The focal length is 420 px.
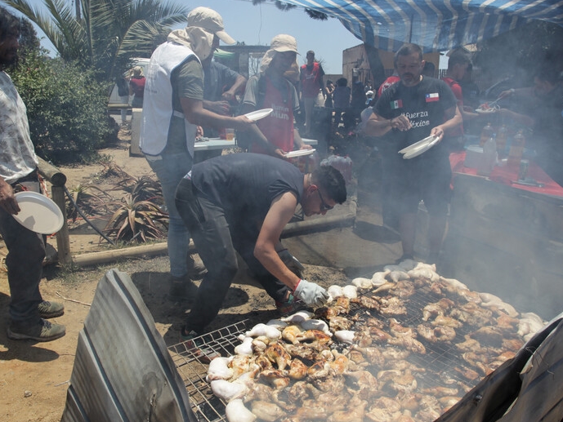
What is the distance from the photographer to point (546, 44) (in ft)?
38.0

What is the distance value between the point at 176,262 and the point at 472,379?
107 inches

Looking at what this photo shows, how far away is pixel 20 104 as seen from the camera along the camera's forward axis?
320cm

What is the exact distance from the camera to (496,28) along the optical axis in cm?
544

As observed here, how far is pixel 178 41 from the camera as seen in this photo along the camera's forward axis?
3.77 m

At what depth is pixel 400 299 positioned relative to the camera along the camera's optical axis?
3468 mm

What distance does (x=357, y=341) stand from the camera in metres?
2.88

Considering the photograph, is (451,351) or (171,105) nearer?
(451,351)

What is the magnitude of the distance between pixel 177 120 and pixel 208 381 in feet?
7.40

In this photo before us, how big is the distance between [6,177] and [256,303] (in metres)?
2.42

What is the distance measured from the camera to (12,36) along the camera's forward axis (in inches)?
117

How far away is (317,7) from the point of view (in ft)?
18.2

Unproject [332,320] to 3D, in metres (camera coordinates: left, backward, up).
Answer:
(-0.37, -3.03, -0.80)

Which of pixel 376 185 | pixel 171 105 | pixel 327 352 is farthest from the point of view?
pixel 376 185

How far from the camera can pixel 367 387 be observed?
245 cm

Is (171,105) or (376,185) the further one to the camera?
(376,185)

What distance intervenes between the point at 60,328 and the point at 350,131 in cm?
967

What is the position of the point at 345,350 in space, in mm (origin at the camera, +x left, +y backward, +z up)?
(-431, -2810, -946)

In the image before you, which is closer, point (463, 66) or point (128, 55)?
point (463, 66)

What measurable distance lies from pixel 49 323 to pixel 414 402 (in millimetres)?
2927

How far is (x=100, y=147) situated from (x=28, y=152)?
28.7 feet

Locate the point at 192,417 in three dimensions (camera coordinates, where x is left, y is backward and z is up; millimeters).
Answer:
(313, -1450, -728)

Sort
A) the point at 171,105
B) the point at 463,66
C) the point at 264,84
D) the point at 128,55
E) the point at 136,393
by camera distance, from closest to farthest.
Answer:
the point at 136,393
the point at 171,105
the point at 264,84
the point at 463,66
the point at 128,55
